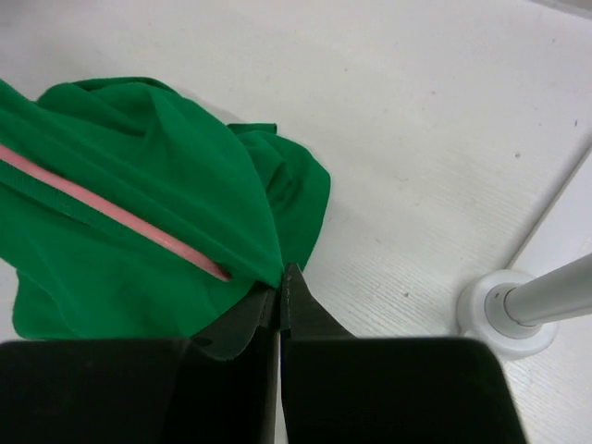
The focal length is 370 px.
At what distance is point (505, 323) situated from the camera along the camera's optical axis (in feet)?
0.75

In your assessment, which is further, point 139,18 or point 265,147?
point 139,18

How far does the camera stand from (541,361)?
0.823 ft

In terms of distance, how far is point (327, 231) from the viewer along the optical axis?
11.76 inches

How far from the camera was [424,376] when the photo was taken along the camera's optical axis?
1.24 inches

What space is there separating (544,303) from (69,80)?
1.523ft

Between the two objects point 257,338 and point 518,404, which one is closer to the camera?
point 257,338

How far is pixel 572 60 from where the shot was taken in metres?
0.33

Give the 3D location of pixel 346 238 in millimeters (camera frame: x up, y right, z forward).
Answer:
(-11, 39, 295)

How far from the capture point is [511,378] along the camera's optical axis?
9.81 inches

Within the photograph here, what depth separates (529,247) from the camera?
0.26 m

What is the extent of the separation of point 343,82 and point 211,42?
15.1 centimetres

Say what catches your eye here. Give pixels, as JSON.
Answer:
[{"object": "pink hanger wire", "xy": [120, 217]}]

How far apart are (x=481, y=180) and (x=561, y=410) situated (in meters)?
0.17

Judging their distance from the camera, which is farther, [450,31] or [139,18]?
[139,18]

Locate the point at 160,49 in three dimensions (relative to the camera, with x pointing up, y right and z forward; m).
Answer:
(0.187, -0.146, 0.386)

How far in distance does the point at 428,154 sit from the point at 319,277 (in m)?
0.14

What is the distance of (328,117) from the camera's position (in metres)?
0.34
